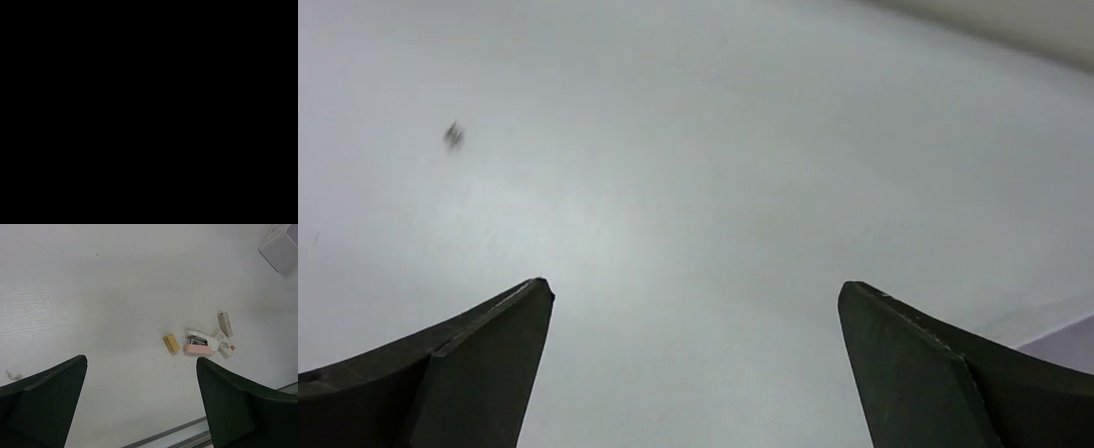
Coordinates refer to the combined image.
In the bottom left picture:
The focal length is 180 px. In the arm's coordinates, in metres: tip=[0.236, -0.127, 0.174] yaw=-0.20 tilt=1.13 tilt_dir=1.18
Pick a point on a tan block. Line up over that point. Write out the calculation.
Tan block: at (171, 342)
Where the gripper would land: (107, 368)
Offset right in the picture ≈ 0.107 m
Offset up in the picture ≈ 0.047 m
Picture right, in the arm's axes = (cos(yaw), sin(yaw)) = (cos(-0.20), sin(-0.20)) = (0.980, -0.199)
Picture up, in the arm's axes = (-sin(yaw), cos(yaw)) = (0.199, 0.980)
Move = offset right · picture right + offset up · picture up = 0.107 · (0.980, -0.199) + 0.047 · (0.199, 0.980) = (0.114, 0.025) m
New position = tip + move = (0.236, -0.127) + (0.114, 0.025) = (0.350, -0.102) m
Distance to move = √(0.114² + 0.025²) = 0.117 m
Lined up already (within 0.02 m)? 0.117 ≥ 0.02, so no
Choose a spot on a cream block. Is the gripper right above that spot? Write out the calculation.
Cream block: at (225, 322)
Where the gripper would land: (107, 368)
Offset right in the picture ≈ 0.235 m
Offset up in the picture ≈ 0.100 m
Picture right, in the arm's axes = (cos(yaw), sin(yaw)) = (cos(-0.20), sin(-0.20)) = (0.980, -0.199)
Picture up, in the arm's axes = (-sin(yaw), cos(yaw)) = (0.199, 0.980)
Move = offset right · picture right + offset up · picture up = 0.235 · (0.980, -0.199) + 0.100 · (0.199, 0.980) = (0.250, 0.051) m
New position = tip + move = (0.236, -0.127) + (0.250, 0.051) = (0.486, -0.076) m
Distance to move = √(0.250² + 0.051²) = 0.255 m
Lined up (within 0.02 m)? 0.255 ≥ 0.02, so no
